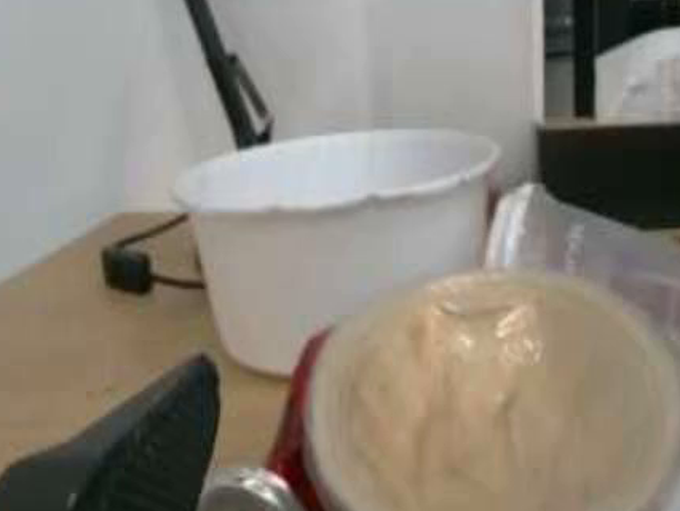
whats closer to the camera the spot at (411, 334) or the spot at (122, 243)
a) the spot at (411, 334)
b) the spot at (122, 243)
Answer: a
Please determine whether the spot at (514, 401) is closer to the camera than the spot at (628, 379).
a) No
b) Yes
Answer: a
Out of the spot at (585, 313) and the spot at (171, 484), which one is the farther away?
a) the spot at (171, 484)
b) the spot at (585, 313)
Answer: b
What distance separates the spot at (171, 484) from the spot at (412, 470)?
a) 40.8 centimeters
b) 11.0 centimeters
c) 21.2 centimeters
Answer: c
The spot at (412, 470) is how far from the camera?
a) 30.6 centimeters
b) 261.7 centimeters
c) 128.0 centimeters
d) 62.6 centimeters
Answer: a
